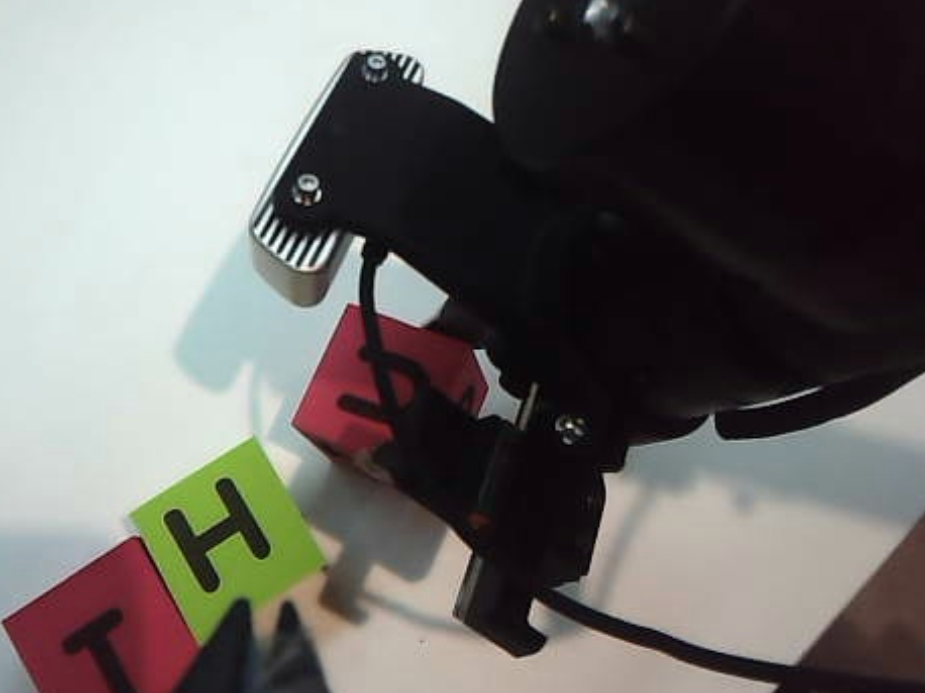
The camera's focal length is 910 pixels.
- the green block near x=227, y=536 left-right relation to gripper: left
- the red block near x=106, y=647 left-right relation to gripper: left
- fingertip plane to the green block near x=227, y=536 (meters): 0.169
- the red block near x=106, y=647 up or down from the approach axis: down
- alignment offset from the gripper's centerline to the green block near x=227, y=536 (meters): left by 0.035, down by 0.156
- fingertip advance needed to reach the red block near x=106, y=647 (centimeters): 14.2
